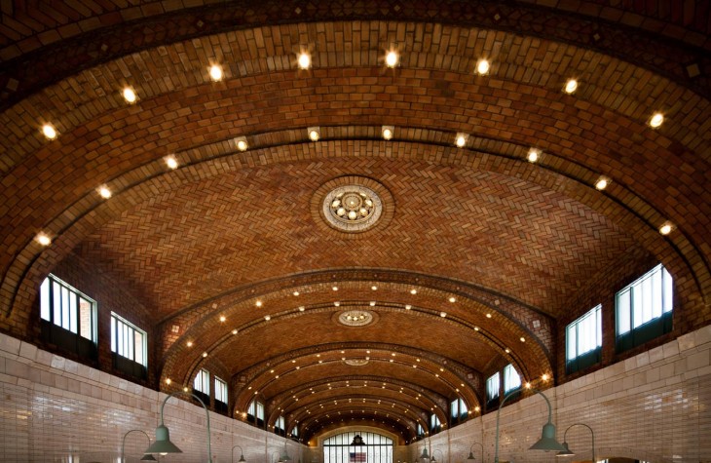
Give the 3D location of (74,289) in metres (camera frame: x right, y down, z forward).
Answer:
(-7.69, 1.57, 16.69)

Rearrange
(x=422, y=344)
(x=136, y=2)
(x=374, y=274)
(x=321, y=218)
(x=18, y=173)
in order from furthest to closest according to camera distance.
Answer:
(x=422, y=344) → (x=374, y=274) → (x=321, y=218) → (x=18, y=173) → (x=136, y=2)

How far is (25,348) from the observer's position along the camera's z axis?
1336cm

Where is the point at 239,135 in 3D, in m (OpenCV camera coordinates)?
(-2.36, -1.93, 12.34)

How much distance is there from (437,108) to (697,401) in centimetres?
811

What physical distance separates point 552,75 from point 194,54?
598cm

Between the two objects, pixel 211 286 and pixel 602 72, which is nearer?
pixel 602 72

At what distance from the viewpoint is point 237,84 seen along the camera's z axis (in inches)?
429

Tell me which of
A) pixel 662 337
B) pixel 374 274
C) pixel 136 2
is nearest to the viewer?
pixel 136 2

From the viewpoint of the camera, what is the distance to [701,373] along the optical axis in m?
12.6

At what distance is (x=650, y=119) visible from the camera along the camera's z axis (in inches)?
416

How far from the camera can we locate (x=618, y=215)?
13.3 meters

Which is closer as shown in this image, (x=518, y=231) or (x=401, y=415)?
(x=518, y=231)

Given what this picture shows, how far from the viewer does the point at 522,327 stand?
21.6 metres

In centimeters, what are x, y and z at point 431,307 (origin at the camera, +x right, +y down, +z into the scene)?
(309, 307, 2464)

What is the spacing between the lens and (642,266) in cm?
1617

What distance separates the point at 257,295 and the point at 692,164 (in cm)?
1471

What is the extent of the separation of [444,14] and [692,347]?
355 inches

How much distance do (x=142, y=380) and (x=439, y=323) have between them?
43.1 feet

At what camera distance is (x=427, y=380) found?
40688 millimetres

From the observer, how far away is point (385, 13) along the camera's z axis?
376 inches

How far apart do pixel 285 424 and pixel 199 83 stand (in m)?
48.2

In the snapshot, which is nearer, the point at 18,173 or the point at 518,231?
the point at 18,173
